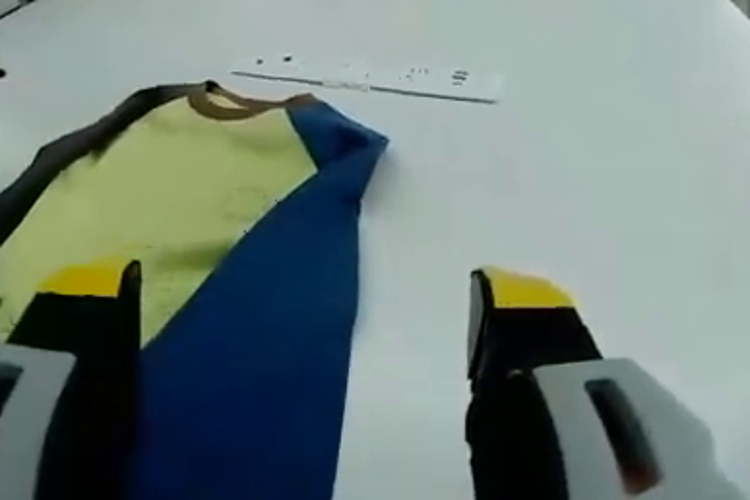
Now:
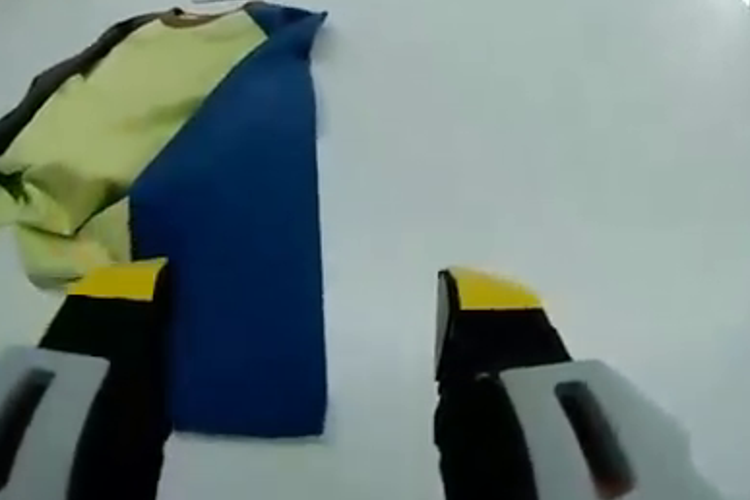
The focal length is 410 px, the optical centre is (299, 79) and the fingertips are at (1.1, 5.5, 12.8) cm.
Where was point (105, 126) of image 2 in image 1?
[113, 243]
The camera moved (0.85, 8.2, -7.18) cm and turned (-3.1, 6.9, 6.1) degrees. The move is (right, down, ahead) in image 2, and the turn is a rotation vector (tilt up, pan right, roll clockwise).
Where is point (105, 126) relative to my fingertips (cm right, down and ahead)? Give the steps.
Same point in image 1: (113, 243)
Lens distortion: too large to triangulate
Depth ~ 31.2 cm
Right of the camera ~ -16.1 cm
Down from the camera ~ 3.9 cm
From the fingertips = (right, down, depth) - fingertips = (-16.1, 3.9, 31.2) - (1.1, 5.5, 12.8) = (-17.2, -1.6, 18.4) cm
Is that point where the fingertips would close? no
